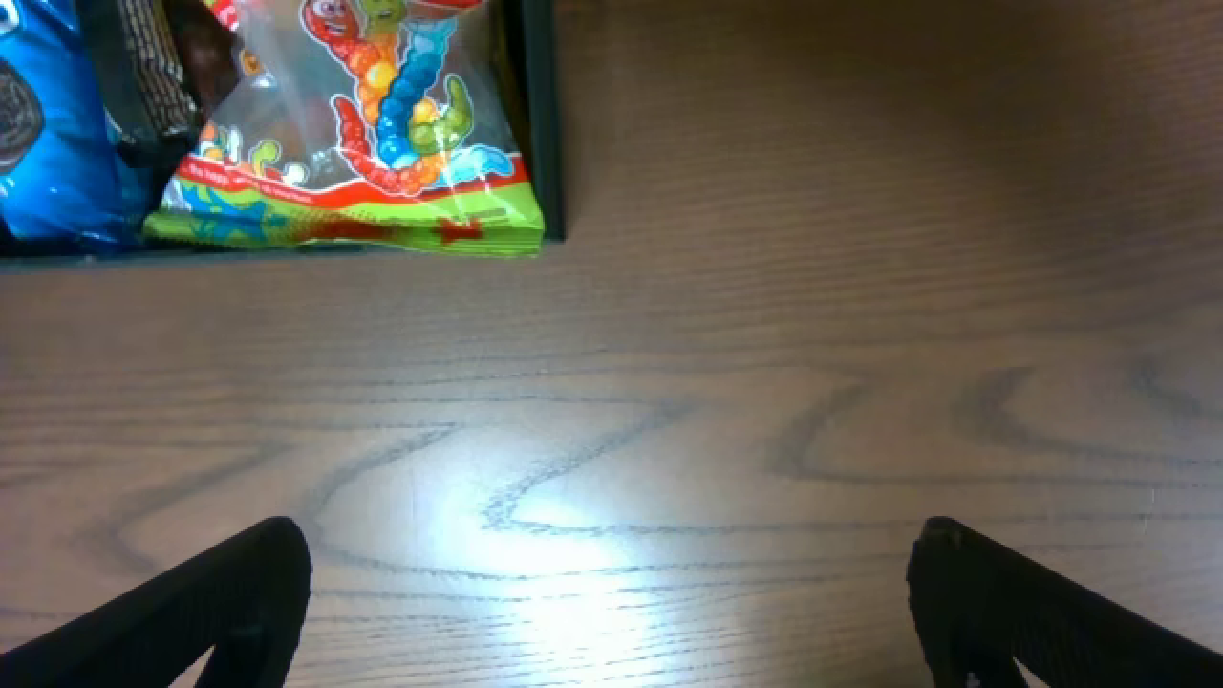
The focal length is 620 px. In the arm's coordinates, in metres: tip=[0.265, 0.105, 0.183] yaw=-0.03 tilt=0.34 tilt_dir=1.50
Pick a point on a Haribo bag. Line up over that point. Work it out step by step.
Haribo bag: pixel (358, 151)
Where the gripper would land: (602, 378)
Offset right in the image ≈ -0.072 m
Offset up in the image ≈ 0.082 m
Image right, in the arm's axes = (cos(yaw), sin(yaw)) = (cos(-0.03), sin(-0.03)) = (1.000, -0.030)
Image up, in the arm's axes = (-sin(yaw), cos(yaw)) = (0.030, 1.000)
Move = offset right × image right + offset up × image up = -0.072 × (1.000, -0.030) + 0.082 × (0.030, 1.000) = (-0.070, 0.084) m
New position = tip + move = (0.265, 0.105) + (-0.070, 0.084) = (0.195, 0.189) m
Distance to move = √((-0.070)² + 0.084²) = 0.109 m
Lined up to begin with (within 0.02 m)? 0.109 ≥ 0.02, so no
